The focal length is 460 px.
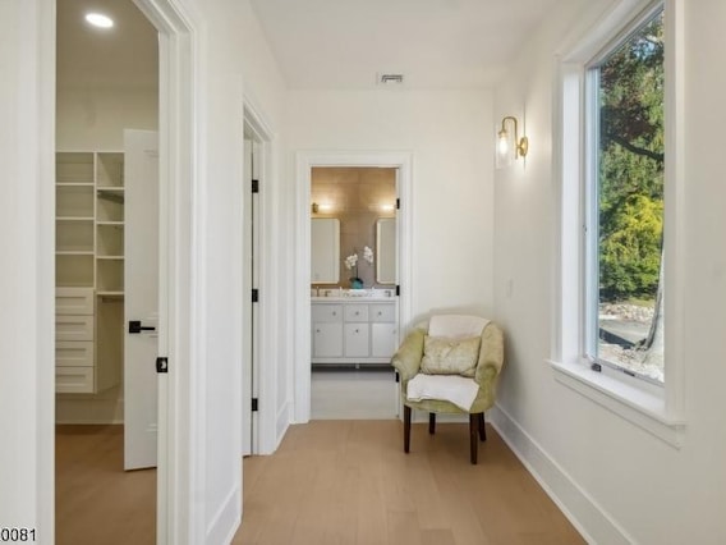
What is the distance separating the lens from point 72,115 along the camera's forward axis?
3620 mm

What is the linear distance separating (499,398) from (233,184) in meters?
2.57

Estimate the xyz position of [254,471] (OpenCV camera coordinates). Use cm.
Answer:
(-66, 121, 282)

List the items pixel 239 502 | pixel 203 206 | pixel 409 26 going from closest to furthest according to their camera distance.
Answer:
pixel 203 206 < pixel 239 502 < pixel 409 26

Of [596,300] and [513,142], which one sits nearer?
[596,300]

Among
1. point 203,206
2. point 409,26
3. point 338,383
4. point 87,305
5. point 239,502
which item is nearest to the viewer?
point 203,206

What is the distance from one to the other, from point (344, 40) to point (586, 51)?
1.46 metres

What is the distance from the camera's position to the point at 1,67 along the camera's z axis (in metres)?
0.82

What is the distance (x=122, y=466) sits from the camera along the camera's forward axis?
9.54 ft

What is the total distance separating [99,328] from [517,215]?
316cm

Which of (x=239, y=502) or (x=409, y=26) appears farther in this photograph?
(x=409, y=26)

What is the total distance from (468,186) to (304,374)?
203 centimetres

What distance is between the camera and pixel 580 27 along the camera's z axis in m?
2.14

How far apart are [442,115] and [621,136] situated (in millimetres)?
1870

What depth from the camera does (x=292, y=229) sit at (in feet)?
12.1

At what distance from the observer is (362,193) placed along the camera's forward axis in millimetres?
6125

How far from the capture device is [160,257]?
1.72 m

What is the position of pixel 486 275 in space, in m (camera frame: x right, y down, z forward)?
(1.01, 0.03, 3.70)

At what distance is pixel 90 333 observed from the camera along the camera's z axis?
3465mm

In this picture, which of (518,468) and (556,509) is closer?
(556,509)

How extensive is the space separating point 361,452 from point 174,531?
1.59 metres

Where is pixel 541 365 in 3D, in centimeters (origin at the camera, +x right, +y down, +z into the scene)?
(107, 55, 271)

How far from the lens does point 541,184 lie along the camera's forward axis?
2.65 m
